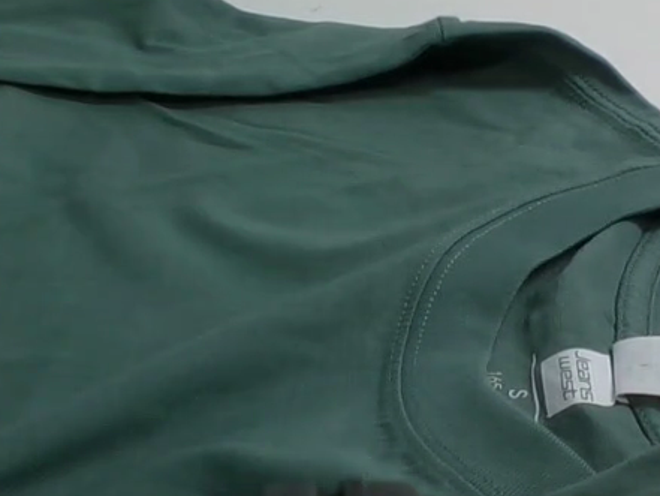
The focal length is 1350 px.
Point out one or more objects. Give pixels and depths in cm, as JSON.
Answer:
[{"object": "collar", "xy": [581, 324], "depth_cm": 36.5}]

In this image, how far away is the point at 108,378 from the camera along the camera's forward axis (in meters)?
0.366

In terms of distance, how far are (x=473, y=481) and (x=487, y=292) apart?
85mm

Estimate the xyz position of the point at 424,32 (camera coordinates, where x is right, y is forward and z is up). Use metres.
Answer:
(0.034, 0.486, 0.077)

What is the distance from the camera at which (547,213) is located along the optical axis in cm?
40.5

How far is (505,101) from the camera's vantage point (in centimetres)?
48.5

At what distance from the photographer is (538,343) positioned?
0.364m

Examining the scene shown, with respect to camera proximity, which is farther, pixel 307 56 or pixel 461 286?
pixel 307 56

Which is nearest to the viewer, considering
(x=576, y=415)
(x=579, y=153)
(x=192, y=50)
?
(x=576, y=415)

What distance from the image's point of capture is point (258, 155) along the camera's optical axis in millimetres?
464

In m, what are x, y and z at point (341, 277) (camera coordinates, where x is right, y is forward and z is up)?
(0.003, 0.398, -0.009)

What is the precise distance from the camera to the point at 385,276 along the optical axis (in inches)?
15.51

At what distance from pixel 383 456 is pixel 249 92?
0.669ft

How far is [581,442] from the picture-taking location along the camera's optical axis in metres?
0.334

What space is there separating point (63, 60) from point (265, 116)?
0.277 feet

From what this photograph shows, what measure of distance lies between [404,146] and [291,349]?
11.8cm

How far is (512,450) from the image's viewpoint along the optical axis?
31.4cm

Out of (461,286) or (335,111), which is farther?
(335,111)
